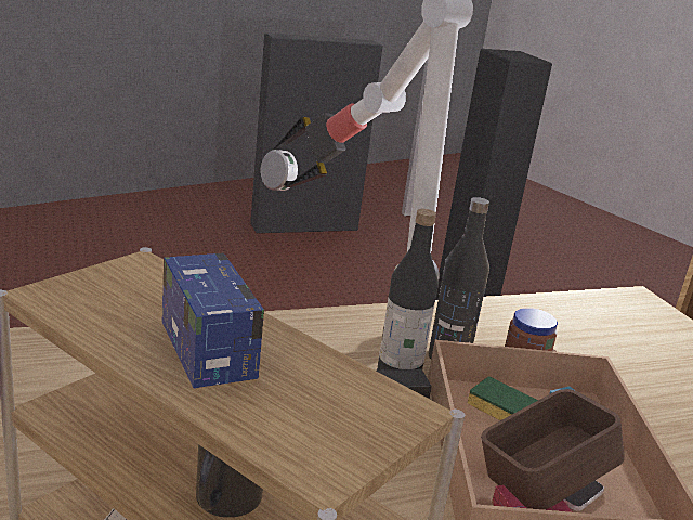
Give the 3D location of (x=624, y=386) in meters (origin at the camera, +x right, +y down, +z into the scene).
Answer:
(0.443, 0.201, 1.235)

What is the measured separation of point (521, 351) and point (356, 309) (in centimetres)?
35.8

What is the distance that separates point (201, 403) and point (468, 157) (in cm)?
219.0

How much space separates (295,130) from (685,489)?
99.3cm

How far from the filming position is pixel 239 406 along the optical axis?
2.222ft

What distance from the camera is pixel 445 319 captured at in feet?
4.392

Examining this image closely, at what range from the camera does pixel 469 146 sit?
272.8 cm

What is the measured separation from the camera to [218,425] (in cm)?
65.0

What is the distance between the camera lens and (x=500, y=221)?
273.0 centimetres

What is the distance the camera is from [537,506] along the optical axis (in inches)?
39.29

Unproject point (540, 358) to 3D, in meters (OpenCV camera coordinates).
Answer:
(0.328, 0.165, 1.311)

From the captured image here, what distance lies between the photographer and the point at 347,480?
0.606 m

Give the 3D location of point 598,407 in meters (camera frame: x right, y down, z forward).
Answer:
(0.347, 0.204, 1.068)

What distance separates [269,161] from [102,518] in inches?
35.25

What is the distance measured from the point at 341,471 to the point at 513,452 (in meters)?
0.558

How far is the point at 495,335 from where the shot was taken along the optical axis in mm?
1499

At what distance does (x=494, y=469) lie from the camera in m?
1.054

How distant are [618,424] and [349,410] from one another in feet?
1.627
